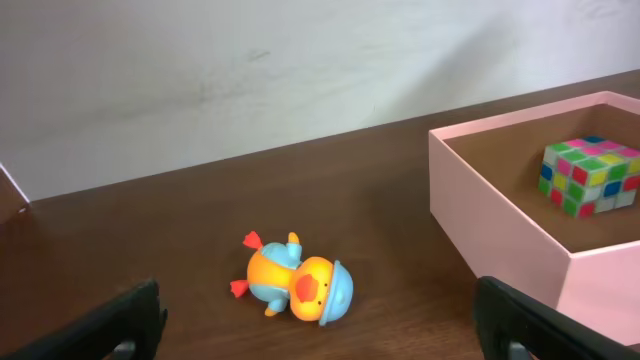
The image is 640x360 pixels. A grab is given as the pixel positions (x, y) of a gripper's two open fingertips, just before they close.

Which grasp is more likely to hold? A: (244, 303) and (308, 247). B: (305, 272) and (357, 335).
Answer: A

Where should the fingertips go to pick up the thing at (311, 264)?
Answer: [[279, 330], [355, 267]]

